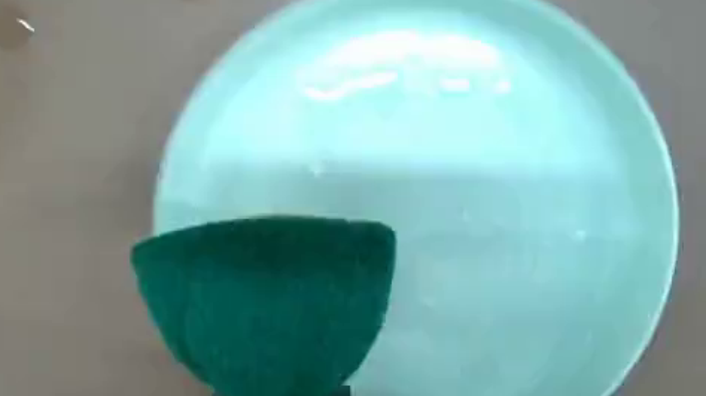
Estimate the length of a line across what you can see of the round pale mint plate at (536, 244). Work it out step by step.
Real size: about 18.2 cm
Edge pixels: (268, 19), (616, 389)
Apparent size = sqrt((616 - 268)^2 + (389 - 19)^2) = 508 px
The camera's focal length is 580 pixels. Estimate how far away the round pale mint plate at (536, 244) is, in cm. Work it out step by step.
Distance = focal length * real size / apparent size = 580 * 18.2 / 508 = 20.8 cm
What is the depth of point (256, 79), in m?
0.207
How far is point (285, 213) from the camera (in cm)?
22.3
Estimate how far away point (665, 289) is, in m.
0.201
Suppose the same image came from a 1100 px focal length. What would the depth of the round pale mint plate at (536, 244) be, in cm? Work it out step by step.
Distance = focal length * real size / apparent size = 1100 * 18.2 / 508 = 39.4 cm
